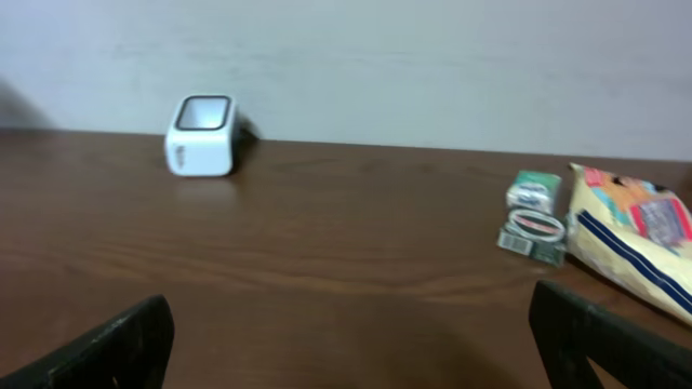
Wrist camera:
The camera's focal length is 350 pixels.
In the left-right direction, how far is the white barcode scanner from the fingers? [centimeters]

19.4 centimeters to the left

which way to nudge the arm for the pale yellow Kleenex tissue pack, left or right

right

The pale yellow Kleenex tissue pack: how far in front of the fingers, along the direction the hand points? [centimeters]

26.0 centimeters

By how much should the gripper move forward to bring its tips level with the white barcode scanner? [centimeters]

38.7 centimeters

